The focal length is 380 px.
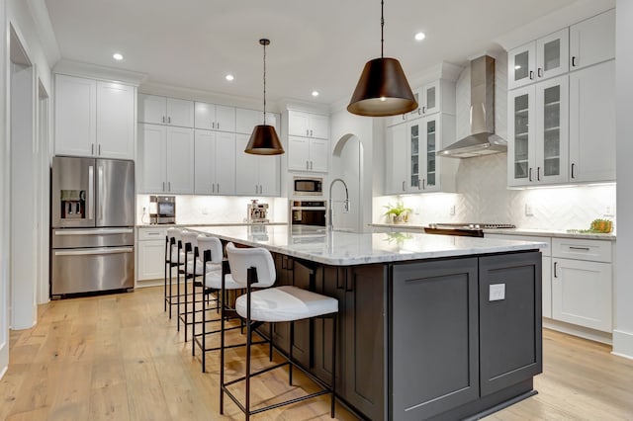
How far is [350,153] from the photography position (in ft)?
24.3

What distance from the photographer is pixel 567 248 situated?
3350mm

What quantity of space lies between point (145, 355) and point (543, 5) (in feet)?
14.5

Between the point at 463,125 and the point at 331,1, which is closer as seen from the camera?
the point at 331,1

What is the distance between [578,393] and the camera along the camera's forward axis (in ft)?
7.46

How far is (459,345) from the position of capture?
6.39 feet

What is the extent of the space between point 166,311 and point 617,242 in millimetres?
4156

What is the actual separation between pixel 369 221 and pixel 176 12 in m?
3.71

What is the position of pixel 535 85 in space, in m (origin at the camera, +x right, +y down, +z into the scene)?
(2.17, -1.24, 3.81)

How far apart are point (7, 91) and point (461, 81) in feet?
15.5

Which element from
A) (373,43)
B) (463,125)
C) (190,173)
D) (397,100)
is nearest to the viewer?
(397,100)

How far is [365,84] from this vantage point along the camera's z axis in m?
2.29

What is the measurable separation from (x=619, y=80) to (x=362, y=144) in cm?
349

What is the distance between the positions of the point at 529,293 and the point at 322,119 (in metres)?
5.15

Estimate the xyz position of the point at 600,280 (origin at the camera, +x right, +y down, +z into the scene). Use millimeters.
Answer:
(2305, 565, 3117)

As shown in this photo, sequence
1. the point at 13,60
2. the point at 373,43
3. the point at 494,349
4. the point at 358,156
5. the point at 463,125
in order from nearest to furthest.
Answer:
the point at 494,349
the point at 13,60
the point at 373,43
the point at 463,125
the point at 358,156

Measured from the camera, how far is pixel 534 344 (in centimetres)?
226

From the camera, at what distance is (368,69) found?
2299 mm

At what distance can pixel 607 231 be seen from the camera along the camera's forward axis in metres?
3.35

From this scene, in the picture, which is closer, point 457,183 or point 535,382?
point 535,382

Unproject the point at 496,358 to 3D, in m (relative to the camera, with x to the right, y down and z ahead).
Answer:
(0.97, 0.80, 2.08)

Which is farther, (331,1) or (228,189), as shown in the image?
(228,189)

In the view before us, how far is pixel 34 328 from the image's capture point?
138 inches
